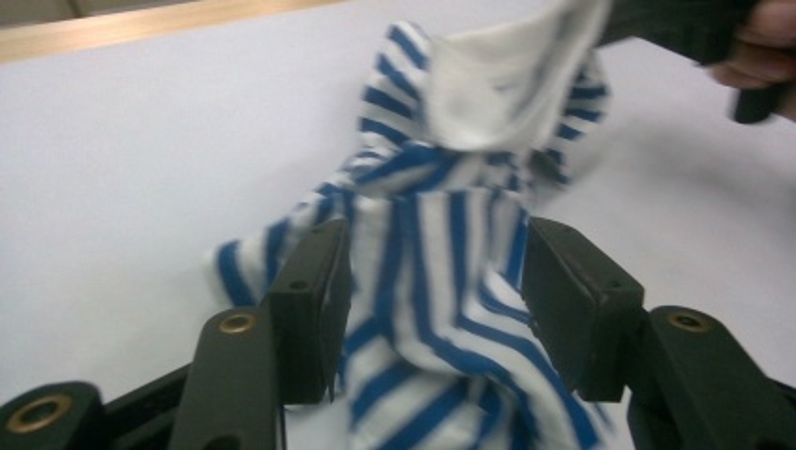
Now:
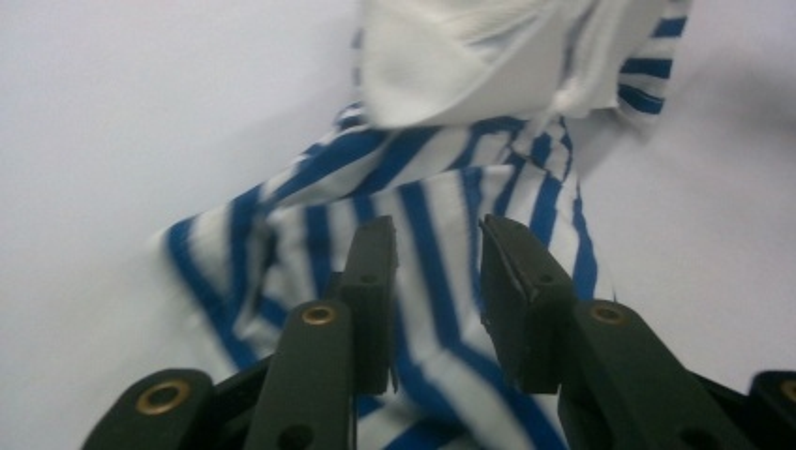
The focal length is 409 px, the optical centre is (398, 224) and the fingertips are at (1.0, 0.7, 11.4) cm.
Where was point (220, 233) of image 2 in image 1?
[259, 251]
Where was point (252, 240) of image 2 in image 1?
[281, 257]
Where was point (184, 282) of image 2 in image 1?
[229, 289]
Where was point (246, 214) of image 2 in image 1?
[278, 237]
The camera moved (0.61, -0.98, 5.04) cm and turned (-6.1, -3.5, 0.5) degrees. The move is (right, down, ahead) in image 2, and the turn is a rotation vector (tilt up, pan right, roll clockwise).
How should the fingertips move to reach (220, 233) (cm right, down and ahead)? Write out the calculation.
Match in image 1: (259, 251)
Lens distortion: small
Corrected for the turn = (259, 251) rotated by (6.1, 3.5, -0.5) degrees = (287, 208)
Parallax in x = 287 - 220 = 67 px
Pixels from centre = 287 - 398 = -111 px
Depth = (focal length × move right - pixels from centre × move ahead) / parallax = (409 × 0.61 - (-111) × 5.04) / 67 = (249.49 - (-559.44)) / 67 = 808.93 / 67 = 12.1 cm
Right of the camera = (x - centre x) × depth / focal length = (220 - 398) × 12.1 / 409 = -5.3 cm
Down from the camera = (y - centre y) × depth / focal length = (233 - 224) × 12.1 / 409 = 0.3 cm
From the fingertips = (right, down, depth) - fingertips = (-5.3, 0.3, 12.1) - (1.0, 0.7, 11.4) = (-6.3, -0.4, 0.7) cm
Would the fingertips close on that exact spot? no
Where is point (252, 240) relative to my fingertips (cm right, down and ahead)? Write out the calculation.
Match in image 1: (281, 257)
Lens distortion: small
Corrected for the turn = (281, 257) rotated by (6.1, 3.5, -0.5) degrees = (308, 214)
Parallax in x = 308 - 252 = 56 px
Pixels from centre = 308 - 398 = -90 px
Depth = (focal length × move right - pixels from centre × move ahead) / parallax = (409 × 0.61 - (-90) × 5.04) / 56 = (249.49 - (-453.6)) / 56 = 703.09 / 56 = 12.6 cm
Right of the camera = (x - centre x) × depth / focal length = (252 - 398) × 12.6 / 409 = -4.5 cm
Down from the camera = (y - centre y) × depth / focal length = (240 - 224) × 12.6 / 409 = 0.5 cm
From the fingertips = (right, down, depth) - fingertips = (-4.5, 0.5, 12.6) - (1.0, 0.7, 11.4) = (-5.5, -0.2, 1.2) cm
Would the fingertips close on that exact spot? no
